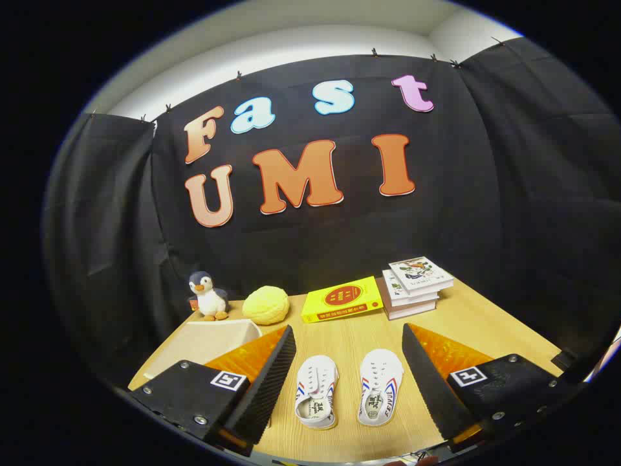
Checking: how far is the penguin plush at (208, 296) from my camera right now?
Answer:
0.716 meters
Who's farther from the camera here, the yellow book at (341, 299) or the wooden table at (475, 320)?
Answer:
The yellow book
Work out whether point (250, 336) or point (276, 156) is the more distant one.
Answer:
Point (276, 156)
